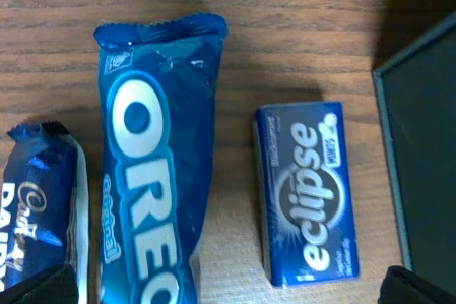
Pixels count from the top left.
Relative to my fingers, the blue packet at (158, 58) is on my left.
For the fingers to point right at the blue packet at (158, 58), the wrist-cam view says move up.
